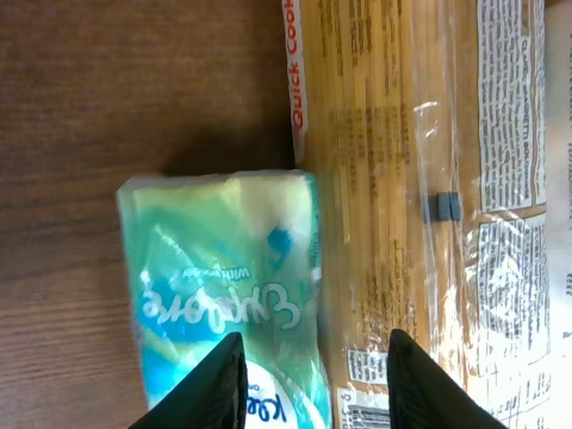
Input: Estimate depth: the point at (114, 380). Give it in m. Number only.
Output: 0.135
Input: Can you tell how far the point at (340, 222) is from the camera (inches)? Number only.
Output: 4.5
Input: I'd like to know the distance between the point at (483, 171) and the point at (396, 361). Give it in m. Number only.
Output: 0.064
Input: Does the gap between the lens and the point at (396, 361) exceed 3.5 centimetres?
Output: Yes
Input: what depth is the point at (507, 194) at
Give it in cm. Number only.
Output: 11.1
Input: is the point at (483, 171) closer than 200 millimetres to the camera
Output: Yes
